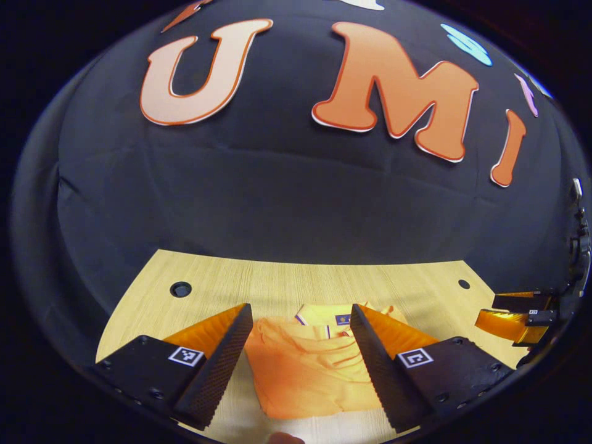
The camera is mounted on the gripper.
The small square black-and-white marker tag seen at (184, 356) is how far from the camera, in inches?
approximately 2.3 in
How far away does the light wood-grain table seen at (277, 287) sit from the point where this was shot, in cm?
approximately 44.7 cm
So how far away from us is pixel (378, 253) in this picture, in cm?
approximately 51.6 cm
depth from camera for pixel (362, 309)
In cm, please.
approximately 13.4 cm
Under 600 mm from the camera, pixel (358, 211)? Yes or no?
yes
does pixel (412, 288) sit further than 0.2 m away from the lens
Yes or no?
yes
